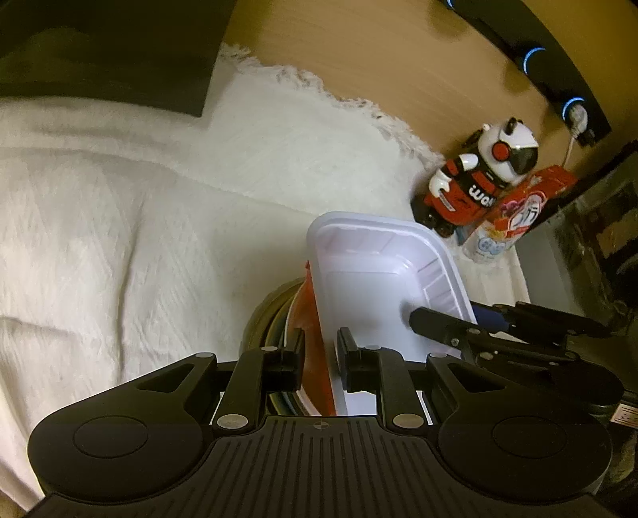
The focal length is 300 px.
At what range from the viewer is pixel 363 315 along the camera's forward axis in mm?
190

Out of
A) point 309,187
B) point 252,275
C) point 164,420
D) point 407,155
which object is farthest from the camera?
point 407,155

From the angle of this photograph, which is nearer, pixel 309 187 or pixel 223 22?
pixel 223 22

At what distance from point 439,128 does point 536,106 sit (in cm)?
19.2

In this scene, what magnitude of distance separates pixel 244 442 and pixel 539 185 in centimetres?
50.2

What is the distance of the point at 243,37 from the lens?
29.6 centimetres

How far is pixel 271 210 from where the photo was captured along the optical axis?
0.358 metres

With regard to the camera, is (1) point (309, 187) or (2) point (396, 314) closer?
(2) point (396, 314)

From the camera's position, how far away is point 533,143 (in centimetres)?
30.6

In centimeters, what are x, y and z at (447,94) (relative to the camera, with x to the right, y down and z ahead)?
(19.8, -25.6, 37.0)

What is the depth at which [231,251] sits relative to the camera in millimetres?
317

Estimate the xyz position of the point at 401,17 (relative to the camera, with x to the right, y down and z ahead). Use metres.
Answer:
(0.107, -0.312, 0.272)

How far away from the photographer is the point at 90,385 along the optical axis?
0.195 metres

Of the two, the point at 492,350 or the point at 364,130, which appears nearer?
the point at 492,350

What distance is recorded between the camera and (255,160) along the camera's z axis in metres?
0.351

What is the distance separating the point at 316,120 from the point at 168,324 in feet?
1.015

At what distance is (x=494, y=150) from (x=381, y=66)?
19.3 cm

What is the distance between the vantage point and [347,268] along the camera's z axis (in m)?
0.202

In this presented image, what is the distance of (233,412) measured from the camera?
0.063 meters

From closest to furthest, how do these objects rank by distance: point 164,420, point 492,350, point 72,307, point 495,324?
point 164,420
point 492,350
point 495,324
point 72,307

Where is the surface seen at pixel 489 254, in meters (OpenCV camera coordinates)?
(0.305, -0.016, 0.470)

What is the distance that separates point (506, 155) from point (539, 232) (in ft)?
0.937

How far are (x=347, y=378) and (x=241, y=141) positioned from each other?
0.318 m
